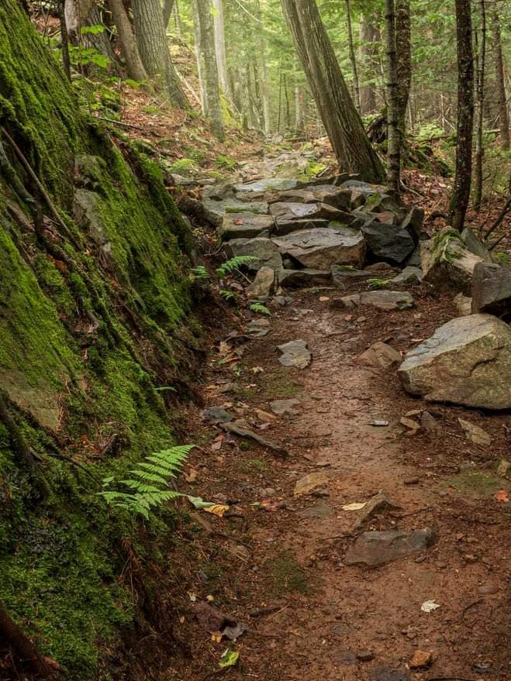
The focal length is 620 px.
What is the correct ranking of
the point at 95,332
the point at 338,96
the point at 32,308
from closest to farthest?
the point at 32,308
the point at 95,332
the point at 338,96

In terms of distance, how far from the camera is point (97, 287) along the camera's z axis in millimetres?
4358

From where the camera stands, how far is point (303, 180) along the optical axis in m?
12.0

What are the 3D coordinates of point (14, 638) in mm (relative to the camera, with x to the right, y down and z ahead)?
(-744, 903, 1998)

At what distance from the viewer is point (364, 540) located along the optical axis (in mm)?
3904

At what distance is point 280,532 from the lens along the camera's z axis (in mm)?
4006

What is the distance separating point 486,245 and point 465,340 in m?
3.73

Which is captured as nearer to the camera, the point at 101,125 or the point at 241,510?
the point at 241,510

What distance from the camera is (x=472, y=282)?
658 cm

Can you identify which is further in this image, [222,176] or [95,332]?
[222,176]

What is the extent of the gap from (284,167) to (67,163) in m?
9.35

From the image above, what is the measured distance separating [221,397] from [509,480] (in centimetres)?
235

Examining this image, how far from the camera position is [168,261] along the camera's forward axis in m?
6.50

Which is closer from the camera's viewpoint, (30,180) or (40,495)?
(40,495)

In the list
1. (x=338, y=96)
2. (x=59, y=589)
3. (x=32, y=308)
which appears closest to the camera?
(x=59, y=589)

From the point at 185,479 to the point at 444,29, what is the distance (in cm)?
1940

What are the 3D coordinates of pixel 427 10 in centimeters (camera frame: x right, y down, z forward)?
(508, -971, 1730)

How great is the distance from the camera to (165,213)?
7.13m

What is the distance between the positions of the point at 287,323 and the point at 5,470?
4.98 meters

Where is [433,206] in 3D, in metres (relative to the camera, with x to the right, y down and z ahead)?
(3.10, -2.36, 10.69)

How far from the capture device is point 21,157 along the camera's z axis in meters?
4.08

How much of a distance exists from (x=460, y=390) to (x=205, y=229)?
4857 millimetres

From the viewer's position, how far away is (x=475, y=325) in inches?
220
